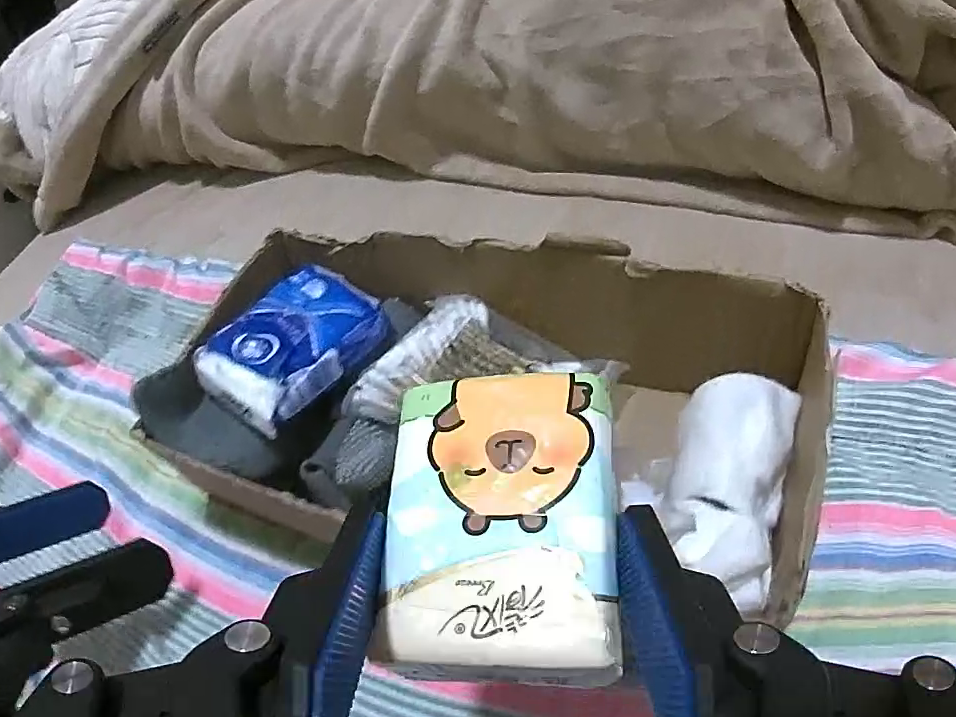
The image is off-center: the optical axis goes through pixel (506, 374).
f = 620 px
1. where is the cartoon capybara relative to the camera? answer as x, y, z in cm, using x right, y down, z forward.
(0.2, 1.6, 11.8)
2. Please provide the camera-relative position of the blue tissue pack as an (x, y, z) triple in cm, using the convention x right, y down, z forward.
(-7.8, -1.2, 24.6)
